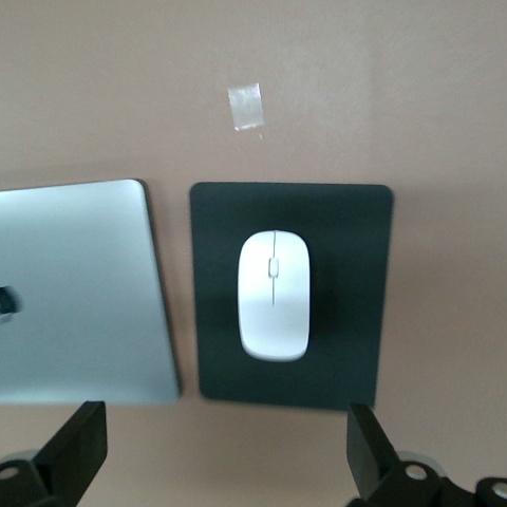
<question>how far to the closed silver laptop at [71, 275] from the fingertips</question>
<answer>~10.0 inches</answer>
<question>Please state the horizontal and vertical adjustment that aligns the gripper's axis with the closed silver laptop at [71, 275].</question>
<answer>left 6.0 inches and up 1.2 inches</answer>
